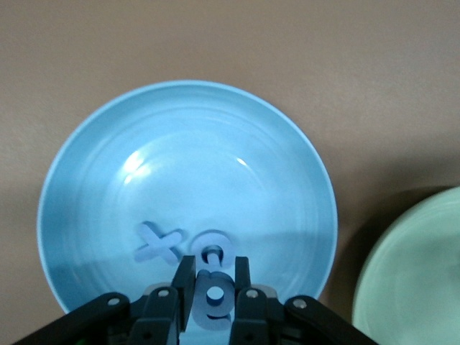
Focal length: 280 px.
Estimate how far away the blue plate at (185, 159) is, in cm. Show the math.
Physical size ≈ 18.7 cm
Opposite edges: (40, 200), (330, 185)
Apparent size = √((330 − 40)² + (200 − 185)²) = 290 px
Distance = focal length × physical size ÷ apparent size = 280 × 18.7 ÷ 290 = 18.1 cm
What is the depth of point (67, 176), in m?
0.182
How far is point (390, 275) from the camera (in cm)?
21.5
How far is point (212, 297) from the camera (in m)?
0.160
